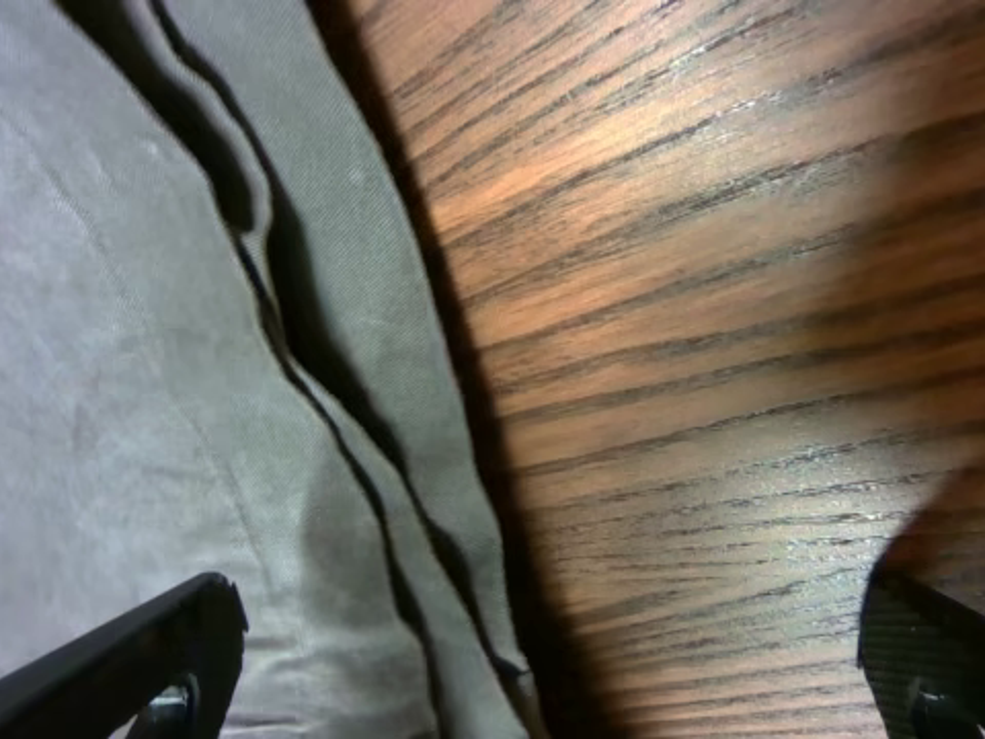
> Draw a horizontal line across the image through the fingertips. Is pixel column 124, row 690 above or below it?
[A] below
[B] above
A
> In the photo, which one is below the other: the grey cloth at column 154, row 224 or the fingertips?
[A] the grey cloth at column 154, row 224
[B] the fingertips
B
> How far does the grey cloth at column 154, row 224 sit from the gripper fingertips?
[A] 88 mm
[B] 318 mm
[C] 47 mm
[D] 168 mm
A
